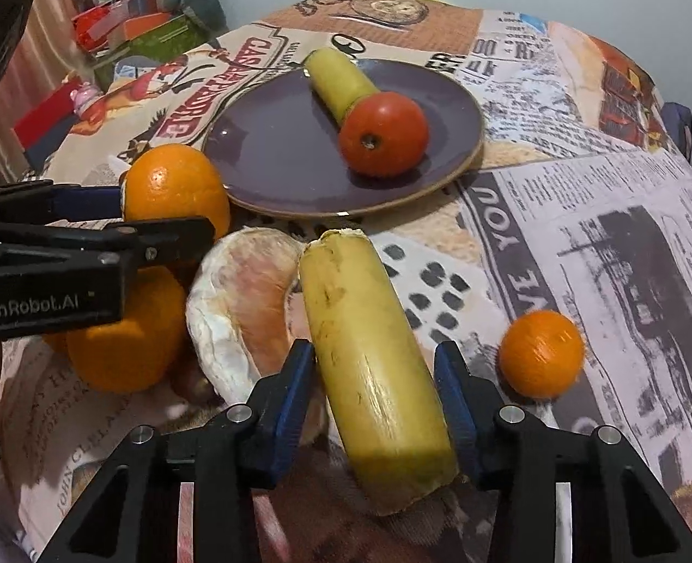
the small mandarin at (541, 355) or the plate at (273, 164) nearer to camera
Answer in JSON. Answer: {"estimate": "small mandarin"}
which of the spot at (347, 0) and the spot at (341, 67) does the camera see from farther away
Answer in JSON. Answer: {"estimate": "spot at (347, 0)"}
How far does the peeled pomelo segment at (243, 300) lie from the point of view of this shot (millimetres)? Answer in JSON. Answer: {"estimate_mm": 135}
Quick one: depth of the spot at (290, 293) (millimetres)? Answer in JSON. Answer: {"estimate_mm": 153}
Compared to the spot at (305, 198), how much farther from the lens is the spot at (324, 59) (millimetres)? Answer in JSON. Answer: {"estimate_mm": 45}
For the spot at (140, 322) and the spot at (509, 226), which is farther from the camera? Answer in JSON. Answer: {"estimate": "spot at (509, 226)"}
